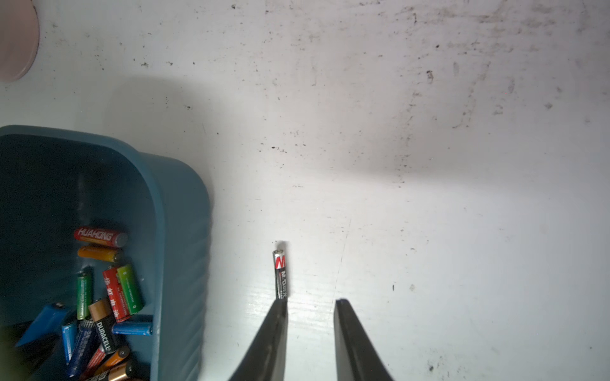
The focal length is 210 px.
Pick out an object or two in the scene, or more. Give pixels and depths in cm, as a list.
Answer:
- storage box [178,230]: 14.0 cm

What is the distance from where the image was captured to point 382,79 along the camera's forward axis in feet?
0.533

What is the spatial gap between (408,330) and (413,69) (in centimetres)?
18.9

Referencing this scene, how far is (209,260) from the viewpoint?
196mm

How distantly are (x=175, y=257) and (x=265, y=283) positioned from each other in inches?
3.08

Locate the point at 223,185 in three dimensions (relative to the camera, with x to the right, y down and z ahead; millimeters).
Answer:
(-71, -4, 188)

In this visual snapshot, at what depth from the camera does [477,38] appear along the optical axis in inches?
5.94

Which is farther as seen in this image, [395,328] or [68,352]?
[68,352]

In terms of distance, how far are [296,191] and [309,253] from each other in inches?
1.95

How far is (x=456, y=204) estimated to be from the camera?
6.29 inches

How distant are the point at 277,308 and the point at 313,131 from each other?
124mm

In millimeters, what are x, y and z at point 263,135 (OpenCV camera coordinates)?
(-35, -42, 180)

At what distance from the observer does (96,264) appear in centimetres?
21.7

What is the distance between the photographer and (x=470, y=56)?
152mm

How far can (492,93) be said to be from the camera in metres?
0.152

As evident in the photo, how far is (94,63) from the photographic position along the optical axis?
0.202 metres

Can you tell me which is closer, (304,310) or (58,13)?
(304,310)
